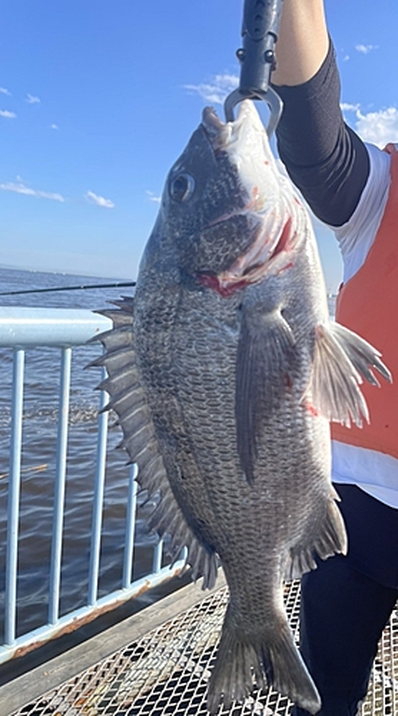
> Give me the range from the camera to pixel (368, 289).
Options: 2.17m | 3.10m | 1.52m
1.52m
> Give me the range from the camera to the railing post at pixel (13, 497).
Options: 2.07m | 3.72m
2.07m
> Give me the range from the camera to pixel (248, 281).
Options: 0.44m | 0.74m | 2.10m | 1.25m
1.25m
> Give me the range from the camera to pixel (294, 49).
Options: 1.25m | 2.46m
1.25m
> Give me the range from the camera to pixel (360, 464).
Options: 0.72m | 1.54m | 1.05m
1.54m
